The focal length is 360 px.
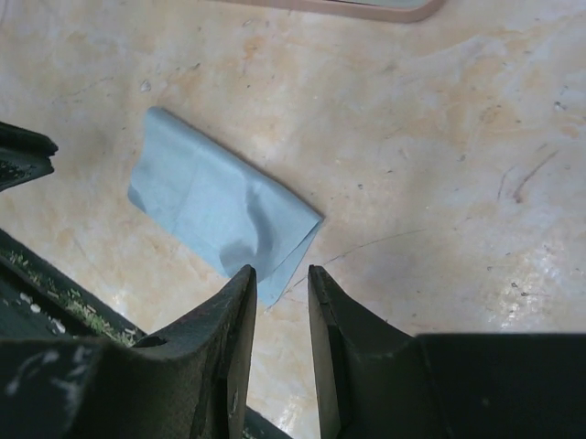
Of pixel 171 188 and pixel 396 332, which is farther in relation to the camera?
pixel 171 188

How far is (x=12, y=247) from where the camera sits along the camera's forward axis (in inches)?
13.30

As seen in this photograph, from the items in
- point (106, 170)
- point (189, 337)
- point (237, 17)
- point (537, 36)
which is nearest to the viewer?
point (189, 337)

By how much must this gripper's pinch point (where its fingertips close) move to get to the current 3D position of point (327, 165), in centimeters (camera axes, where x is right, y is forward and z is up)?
(2.2, 4.8, 5.1)

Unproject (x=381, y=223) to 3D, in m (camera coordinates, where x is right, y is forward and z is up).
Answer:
(0.046, 0.187, -0.001)

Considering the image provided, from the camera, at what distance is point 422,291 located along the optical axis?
18.2cm

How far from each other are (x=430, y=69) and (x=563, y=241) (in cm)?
10.0

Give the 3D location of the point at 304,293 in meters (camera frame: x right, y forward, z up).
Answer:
(0.007, 0.208, -0.041)

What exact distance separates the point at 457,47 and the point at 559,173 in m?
0.074

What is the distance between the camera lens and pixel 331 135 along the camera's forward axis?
194mm

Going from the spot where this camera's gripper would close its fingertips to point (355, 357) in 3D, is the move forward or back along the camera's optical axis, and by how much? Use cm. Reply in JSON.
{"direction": "back", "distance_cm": 9.5}

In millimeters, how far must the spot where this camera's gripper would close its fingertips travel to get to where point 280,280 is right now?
65

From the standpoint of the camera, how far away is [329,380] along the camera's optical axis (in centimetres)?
7.8

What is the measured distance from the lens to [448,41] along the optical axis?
0.169 m

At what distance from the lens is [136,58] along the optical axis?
0.244 metres

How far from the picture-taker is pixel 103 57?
257 millimetres

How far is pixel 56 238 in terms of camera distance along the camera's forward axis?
11.53 inches

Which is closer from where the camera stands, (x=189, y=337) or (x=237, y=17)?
(x=189, y=337)

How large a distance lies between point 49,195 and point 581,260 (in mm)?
356

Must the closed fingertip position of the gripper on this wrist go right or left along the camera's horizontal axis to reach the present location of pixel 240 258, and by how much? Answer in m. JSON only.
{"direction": "left", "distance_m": 0.028}

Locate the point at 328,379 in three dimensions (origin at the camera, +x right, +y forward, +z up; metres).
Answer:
(0.008, 0.079, -0.035)

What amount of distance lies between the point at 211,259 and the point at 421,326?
0.131 metres

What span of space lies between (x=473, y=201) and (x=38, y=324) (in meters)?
0.351

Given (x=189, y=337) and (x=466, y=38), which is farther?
(x=466, y=38)

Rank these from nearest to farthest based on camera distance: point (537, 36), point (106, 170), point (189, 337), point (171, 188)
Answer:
point (189, 337), point (537, 36), point (171, 188), point (106, 170)

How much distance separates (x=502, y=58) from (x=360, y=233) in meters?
0.104

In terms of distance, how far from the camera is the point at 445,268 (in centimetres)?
17.7
